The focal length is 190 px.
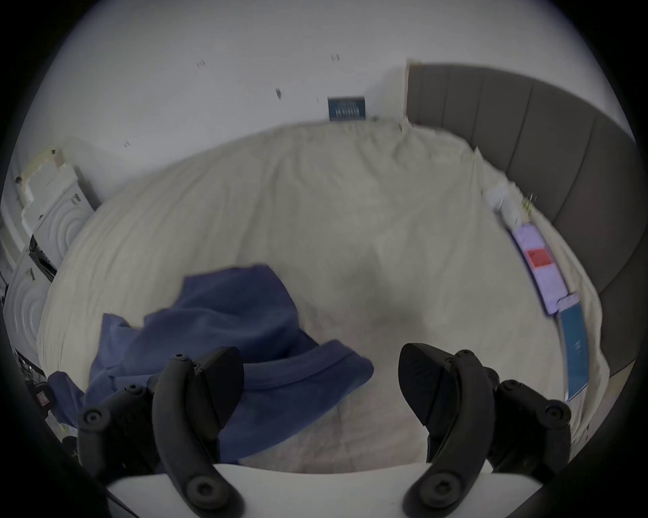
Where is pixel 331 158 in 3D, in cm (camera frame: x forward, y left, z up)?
(38.8, -1.6, 22.1)

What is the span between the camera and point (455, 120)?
37.8 cm

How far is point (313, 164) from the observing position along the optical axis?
377mm

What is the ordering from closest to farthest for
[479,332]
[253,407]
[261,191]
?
[253,407] → [479,332] → [261,191]

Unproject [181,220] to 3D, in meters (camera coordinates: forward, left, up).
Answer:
(0.310, 0.282, 0.077)

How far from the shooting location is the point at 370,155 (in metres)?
0.380

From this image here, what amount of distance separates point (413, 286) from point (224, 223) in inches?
11.20

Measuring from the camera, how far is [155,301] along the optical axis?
0.659 feet

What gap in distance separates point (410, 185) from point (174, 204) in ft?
1.674

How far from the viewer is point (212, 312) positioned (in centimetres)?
12.1

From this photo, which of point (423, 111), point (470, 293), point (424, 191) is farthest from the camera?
point (423, 111)

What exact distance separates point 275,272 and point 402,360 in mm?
170

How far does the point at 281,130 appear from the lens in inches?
26.25

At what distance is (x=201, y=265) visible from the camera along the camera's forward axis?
23.1cm

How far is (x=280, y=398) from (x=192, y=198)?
0.445 meters

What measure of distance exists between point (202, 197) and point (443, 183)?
19.26 inches

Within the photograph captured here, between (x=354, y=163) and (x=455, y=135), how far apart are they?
36.4cm

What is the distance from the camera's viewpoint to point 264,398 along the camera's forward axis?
0.077m

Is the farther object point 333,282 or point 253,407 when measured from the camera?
point 333,282

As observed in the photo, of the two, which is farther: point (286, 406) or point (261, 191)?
point (261, 191)

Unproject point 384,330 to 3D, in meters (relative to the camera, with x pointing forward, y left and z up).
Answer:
(0.163, -0.055, -0.066)

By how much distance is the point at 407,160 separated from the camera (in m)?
0.354

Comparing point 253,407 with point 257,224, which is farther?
point 257,224
